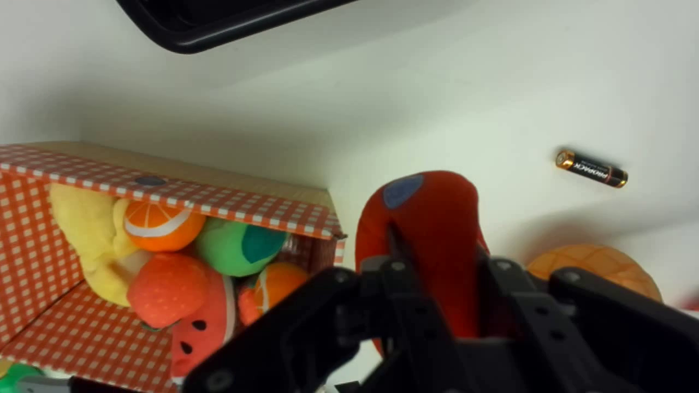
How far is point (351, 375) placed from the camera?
44.4cm

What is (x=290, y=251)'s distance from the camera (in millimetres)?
354

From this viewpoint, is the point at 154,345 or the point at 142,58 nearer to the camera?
the point at 142,58

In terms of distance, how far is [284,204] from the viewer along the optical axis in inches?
10.85

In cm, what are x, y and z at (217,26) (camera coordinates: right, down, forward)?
(-9.0, -11.5, 27.0)

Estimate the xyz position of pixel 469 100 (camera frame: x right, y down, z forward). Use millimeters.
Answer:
(88, -72, 298)

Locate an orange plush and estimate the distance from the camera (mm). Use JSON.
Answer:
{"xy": [164, 225], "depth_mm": 278}

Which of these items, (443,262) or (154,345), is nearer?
(443,262)

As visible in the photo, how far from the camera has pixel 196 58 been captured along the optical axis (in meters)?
0.30

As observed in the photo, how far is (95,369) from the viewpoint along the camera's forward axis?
0.33m

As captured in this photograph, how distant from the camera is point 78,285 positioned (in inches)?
15.24

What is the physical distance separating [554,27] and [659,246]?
20.7cm

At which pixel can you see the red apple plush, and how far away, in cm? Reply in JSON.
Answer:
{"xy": [423, 218], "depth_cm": 15.2}

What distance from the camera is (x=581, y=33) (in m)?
0.27

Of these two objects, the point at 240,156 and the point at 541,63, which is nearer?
the point at 541,63

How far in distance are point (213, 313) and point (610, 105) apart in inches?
13.47

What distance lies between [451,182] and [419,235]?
31mm

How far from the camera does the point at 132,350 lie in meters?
0.35

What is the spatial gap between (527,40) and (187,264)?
0.29 metres
